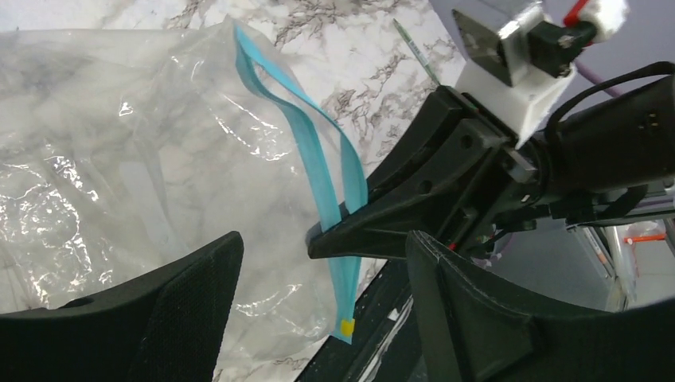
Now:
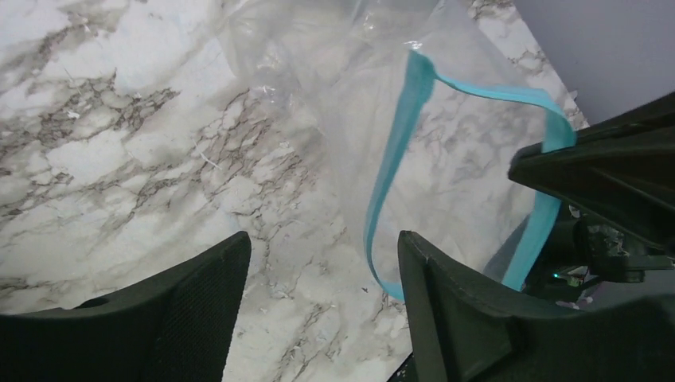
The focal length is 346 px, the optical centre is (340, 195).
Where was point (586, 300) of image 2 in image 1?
[496, 256]
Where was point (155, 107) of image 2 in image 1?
[69, 72]
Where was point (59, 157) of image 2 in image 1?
out of view
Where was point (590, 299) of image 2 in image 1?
[499, 255]
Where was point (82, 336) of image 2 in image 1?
on the gripper
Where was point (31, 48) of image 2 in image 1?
out of view
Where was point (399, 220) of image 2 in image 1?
hidden
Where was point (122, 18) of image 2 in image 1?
out of view
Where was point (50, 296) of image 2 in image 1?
out of view
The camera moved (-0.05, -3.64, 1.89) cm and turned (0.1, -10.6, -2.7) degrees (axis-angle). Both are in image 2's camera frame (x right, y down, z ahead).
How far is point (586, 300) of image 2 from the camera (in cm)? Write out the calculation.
Same point in image 1: (496, 256)
Lens distortion: small
Without the rotation = (496, 256) rotated by (-0.1, 10.6, 2.7) degrees = (578, 273)
Disparity in y = 273 - 300 = -27 px
Pixels from centre = 273 - 195 = 78 px
Depth = (focal length * move down - pixels from centre * move ahead) / disparity = (346 * (-3.64) - 78 * 1.89) / (-27) = (-1259.44 - 147.42) / (-27) = -1406.86 / (-27) = 52.1 cm
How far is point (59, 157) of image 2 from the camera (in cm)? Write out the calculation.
Same point in image 1: out of view, so can't triangulate
Depth by eye: about 29.6 cm
